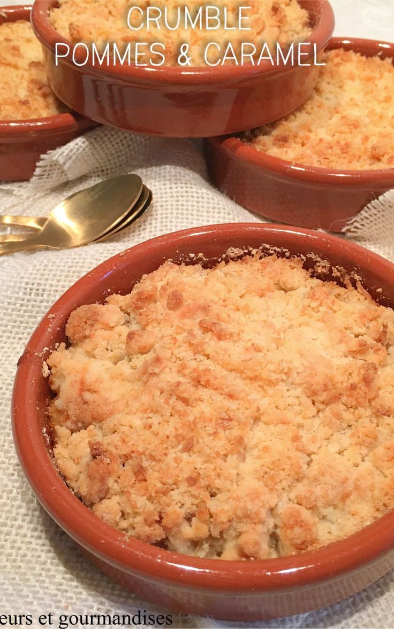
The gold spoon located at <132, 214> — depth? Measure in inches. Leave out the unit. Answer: 16.0
